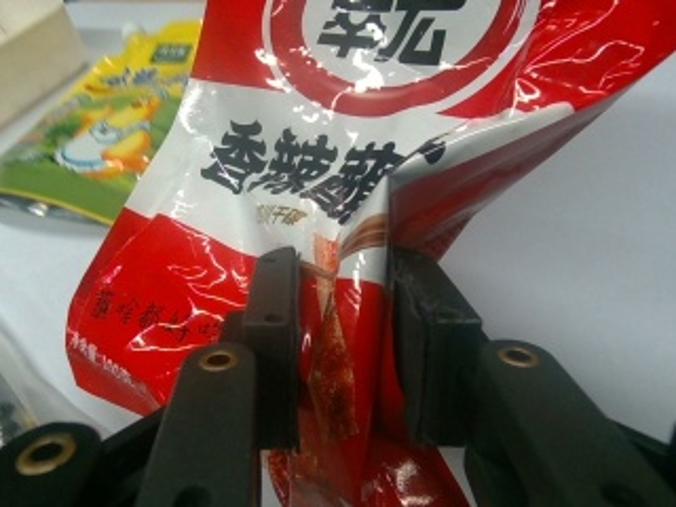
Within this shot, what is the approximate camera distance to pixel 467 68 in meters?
0.097

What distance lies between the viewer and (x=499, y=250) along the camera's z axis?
18.4cm

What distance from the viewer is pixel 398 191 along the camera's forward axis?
8.5 centimetres

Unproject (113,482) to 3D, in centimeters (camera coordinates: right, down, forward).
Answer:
(-2.9, 3.0, 5.7)

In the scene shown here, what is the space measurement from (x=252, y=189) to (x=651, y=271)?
0.462ft

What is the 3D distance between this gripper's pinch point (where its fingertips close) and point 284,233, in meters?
0.018

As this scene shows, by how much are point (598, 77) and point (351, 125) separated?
51 millimetres

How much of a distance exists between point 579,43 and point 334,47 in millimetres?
58

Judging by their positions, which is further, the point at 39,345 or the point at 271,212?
the point at 39,345

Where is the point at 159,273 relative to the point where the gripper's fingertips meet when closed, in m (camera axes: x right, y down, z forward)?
(-0.051, -0.001, 0.015)

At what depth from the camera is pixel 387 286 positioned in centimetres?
8.5

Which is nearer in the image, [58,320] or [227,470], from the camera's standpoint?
[227,470]

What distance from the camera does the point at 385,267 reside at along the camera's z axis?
0.273 feet

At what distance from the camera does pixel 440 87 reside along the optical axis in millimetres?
99

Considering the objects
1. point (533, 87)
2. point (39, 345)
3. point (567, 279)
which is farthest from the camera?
point (39, 345)

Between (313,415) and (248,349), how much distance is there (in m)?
0.023

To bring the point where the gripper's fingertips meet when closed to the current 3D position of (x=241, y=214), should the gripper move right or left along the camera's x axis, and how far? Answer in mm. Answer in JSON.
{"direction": "left", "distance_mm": 28}

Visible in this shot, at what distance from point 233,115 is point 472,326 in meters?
0.104

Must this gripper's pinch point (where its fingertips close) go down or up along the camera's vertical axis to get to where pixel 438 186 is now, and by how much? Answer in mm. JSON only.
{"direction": "up", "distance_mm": 19}

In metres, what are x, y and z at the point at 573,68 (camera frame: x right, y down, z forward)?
(0.042, -0.033, 0.086)

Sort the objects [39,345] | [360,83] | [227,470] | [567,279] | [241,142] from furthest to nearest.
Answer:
[39,345] > [567,279] > [241,142] > [360,83] > [227,470]

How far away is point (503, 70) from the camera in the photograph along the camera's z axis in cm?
9.3

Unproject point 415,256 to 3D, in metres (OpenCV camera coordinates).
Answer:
(0.015, 0.001, 0.094)

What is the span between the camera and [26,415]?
17.4 centimetres

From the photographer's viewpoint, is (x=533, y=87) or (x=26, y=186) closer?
(x=533, y=87)

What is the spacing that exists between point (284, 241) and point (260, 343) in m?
0.045

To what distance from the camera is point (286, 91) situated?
12.7 centimetres
